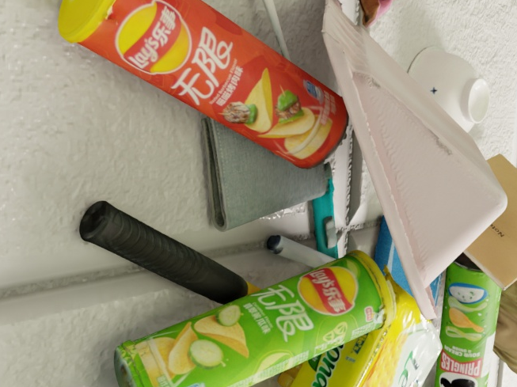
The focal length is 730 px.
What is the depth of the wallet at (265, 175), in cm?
63.3
